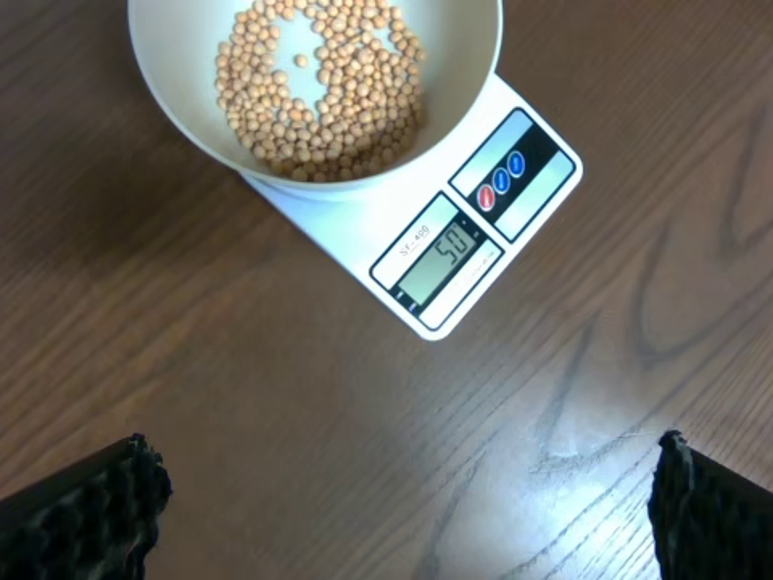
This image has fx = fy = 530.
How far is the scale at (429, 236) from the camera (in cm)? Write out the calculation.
Physical size ≈ 15.1 cm
Opposite edges: (340, 263), (503, 80)
Size in pixels = √((503 - 340)² + (263 - 80)²) = 245 px
Depth = focal length · physical size / size in pixels = 530 · 15.1 / 245 = 32.7 cm
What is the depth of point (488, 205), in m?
0.321
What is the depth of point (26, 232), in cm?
31.2
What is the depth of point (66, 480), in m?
0.075
